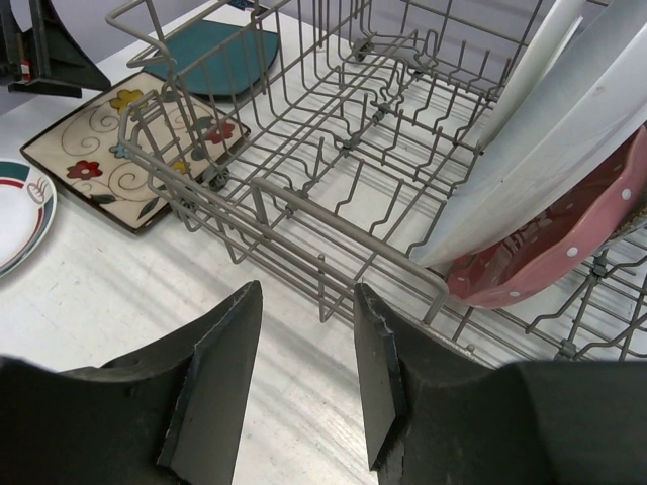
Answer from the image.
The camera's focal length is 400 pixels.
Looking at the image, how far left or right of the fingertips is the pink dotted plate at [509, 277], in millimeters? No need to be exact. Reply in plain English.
Just about 135 mm to the right.
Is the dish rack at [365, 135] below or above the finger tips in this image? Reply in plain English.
In the image, the dish rack at [365, 135] is above the finger tips.
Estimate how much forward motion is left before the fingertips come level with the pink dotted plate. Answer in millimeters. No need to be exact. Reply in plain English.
I'd say 77 mm.
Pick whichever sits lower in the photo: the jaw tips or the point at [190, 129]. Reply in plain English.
The jaw tips are lower in the photo.
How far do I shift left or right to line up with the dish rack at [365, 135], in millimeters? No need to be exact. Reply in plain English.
Estimate: 59 mm to the right.
